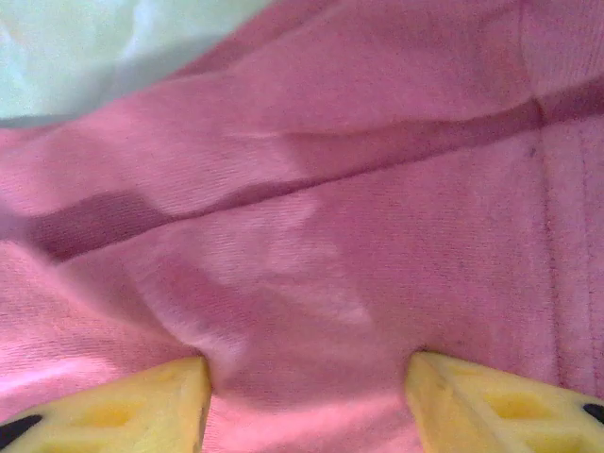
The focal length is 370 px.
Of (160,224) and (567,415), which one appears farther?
(160,224)

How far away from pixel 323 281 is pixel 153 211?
0.154ft

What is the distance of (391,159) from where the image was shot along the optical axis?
0.279ft

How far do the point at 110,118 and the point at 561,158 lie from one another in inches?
4.18

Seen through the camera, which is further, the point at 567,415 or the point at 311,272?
the point at 311,272

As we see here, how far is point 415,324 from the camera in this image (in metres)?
0.09

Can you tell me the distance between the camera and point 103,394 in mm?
72

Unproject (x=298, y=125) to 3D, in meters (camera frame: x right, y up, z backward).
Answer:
(-0.001, 0.024, -0.087)

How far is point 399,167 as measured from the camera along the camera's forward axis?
0.09m

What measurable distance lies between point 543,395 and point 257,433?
0.07 meters

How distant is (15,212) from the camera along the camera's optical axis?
0.10 m

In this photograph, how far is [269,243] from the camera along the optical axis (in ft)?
0.29

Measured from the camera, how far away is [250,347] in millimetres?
89

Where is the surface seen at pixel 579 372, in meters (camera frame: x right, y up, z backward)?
(0.065, -0.034, -0.085)

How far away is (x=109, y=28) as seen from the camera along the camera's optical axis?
0.09 meters

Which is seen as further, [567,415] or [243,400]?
[243,400]

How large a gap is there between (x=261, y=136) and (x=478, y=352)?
0.07 meters

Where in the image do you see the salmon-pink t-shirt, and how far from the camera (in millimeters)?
(331, 189), 88 millimeters
